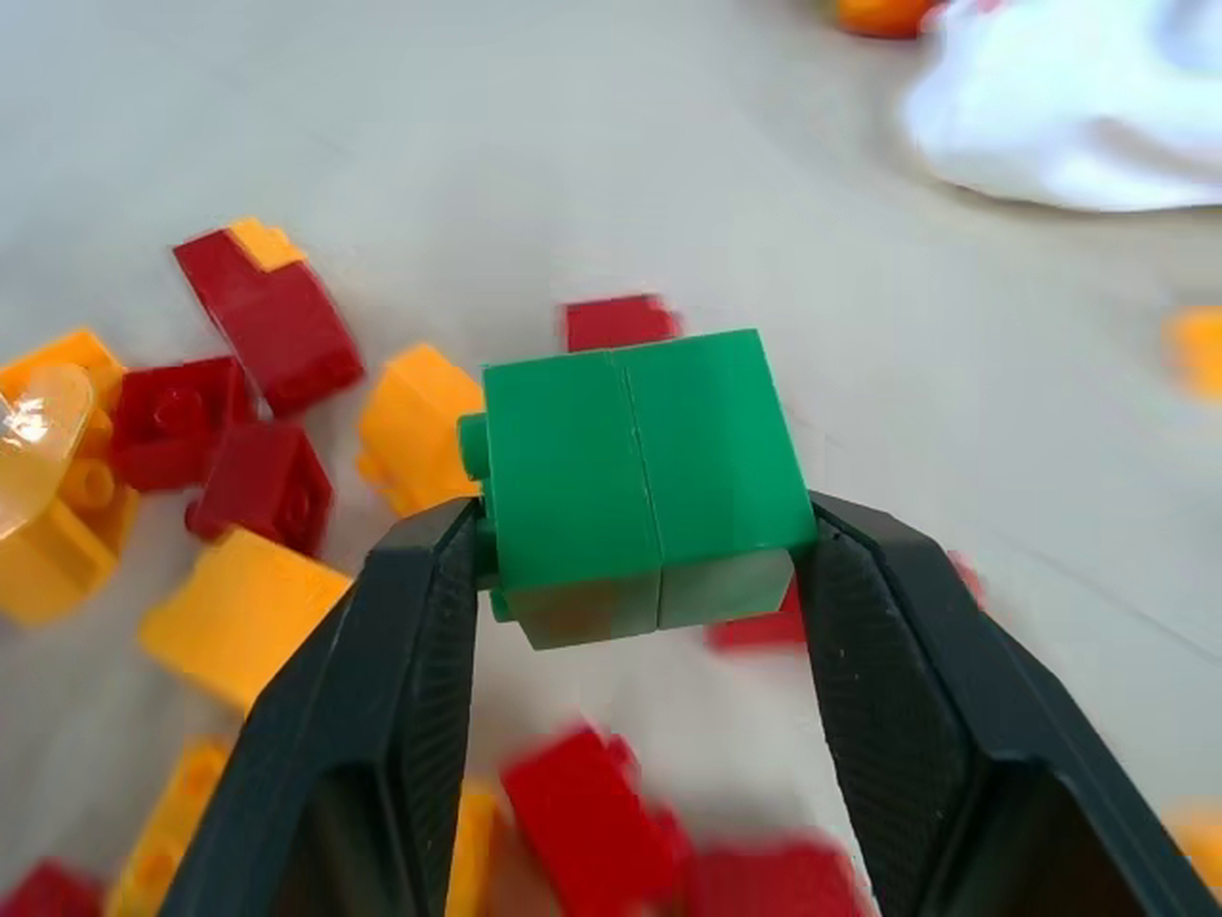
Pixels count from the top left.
Planning a pinch grasp: is the green block @ (x=722, y=472) narrower than the 4 cm finger gap? Write 1 for yes and 0 for no.

1

what is distance of the green block @ (x=722, y=472) to the camera
Roughly is fine.

about 10 cm

